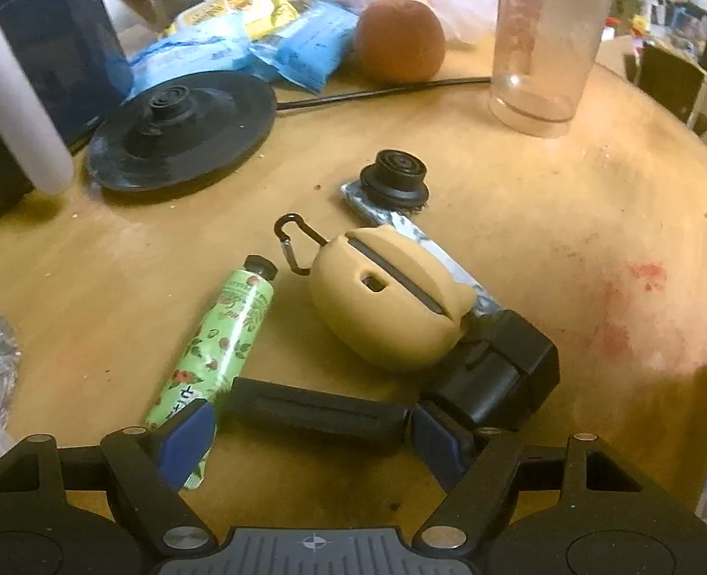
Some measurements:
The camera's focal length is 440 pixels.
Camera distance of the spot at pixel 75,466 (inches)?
2.9 inches

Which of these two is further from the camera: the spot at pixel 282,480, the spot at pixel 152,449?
The spot at pixel 282,480

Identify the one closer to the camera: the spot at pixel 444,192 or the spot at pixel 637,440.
The spot at pixel 637,440

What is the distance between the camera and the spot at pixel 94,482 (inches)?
3.0 inches

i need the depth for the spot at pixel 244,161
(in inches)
11.1 inches

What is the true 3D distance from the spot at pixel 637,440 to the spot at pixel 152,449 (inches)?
8.2 inches

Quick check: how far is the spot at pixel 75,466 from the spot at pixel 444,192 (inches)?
9.5 inches

